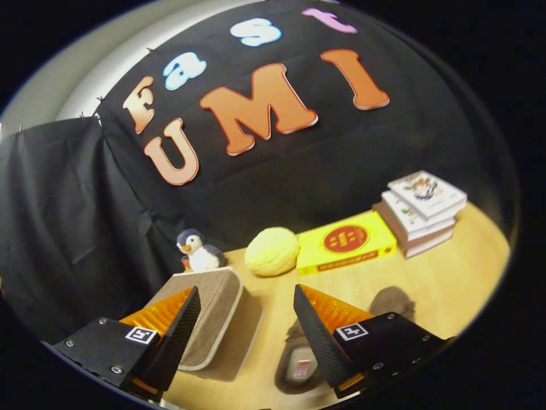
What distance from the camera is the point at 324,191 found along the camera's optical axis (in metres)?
0.691

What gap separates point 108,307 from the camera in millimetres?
503

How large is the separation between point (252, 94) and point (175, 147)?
0.433 m

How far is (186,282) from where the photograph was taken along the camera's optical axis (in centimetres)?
34.0

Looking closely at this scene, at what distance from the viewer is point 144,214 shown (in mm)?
882

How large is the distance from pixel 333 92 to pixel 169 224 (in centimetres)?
107.6

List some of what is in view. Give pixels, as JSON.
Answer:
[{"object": "wooden table", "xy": [446, 284]}]

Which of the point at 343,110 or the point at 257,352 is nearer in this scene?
the point at 257,352

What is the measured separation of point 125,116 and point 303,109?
949mm

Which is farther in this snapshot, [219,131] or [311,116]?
[219,131]

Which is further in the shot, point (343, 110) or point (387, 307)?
point (343, 110)

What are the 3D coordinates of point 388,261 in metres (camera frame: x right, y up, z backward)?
(0.303, -0.158, -0.391)

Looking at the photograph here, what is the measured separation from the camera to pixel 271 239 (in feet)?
1.671

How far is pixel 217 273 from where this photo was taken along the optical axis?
33.7 centimetres

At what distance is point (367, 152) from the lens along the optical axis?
60.3 cm

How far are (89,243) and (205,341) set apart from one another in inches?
34.49

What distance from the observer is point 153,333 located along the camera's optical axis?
2.18 inches

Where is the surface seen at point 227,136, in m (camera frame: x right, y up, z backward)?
(-0.164, 0.303, -0.655)
